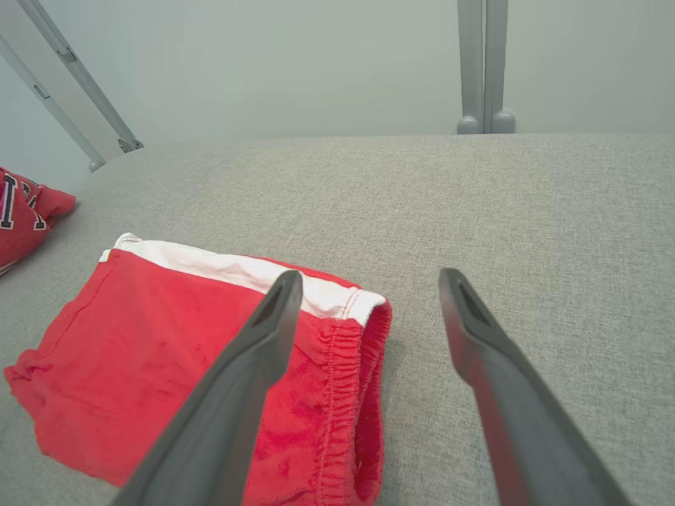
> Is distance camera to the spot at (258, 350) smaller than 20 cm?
Yes
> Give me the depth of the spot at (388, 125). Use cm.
64.9 cm from the camera.
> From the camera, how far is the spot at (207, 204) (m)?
Roughly 0.361 m.
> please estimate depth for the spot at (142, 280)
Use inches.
Maybe 10.7 in.
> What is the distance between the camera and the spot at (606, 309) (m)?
Estimated at 0.176 m.
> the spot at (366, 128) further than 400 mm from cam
Yes
